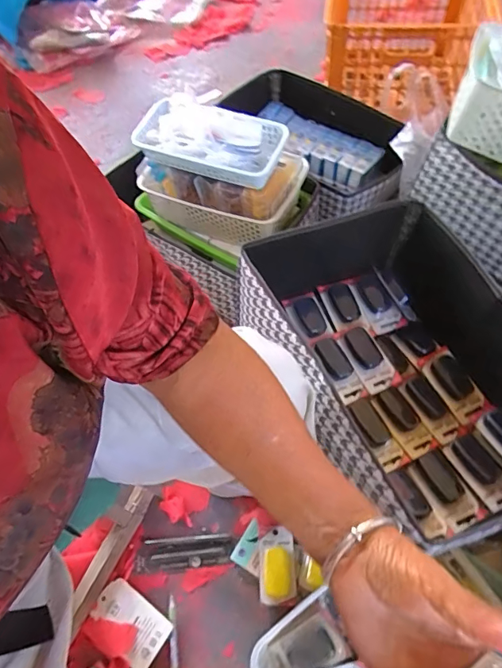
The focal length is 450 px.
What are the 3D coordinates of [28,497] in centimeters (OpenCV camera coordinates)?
(-13.7, 10.1, 27.4)

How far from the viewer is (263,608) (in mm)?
680

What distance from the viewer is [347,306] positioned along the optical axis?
70.5cm

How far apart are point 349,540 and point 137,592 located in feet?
1.791

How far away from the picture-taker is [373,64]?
49.81 inches

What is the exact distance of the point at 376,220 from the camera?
728mm

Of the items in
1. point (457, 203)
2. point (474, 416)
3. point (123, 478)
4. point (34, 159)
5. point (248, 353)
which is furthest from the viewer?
point (457, 203)

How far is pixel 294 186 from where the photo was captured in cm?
84.3

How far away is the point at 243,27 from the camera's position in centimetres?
159.2

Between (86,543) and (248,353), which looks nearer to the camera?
(248,353)

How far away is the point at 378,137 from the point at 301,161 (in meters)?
0.300

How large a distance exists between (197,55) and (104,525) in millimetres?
1477

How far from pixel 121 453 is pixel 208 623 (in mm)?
431

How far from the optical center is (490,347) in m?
0.610

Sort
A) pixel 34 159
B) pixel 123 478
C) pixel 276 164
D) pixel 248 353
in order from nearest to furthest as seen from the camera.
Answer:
1. pixel 34 159
2. pixel 248 353
3. pixel 123 478
4. pixel 276 164

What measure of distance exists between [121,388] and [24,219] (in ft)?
0.676

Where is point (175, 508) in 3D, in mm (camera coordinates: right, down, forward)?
(-127, 295, 755)

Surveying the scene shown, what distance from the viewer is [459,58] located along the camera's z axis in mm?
1098

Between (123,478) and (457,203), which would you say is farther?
(457,203)

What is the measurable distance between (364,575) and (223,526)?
51.1cm

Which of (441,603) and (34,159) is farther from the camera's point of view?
(441,603)

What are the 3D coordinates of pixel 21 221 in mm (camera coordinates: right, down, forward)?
(-99, -48, 192)

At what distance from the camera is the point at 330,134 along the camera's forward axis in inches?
42.42
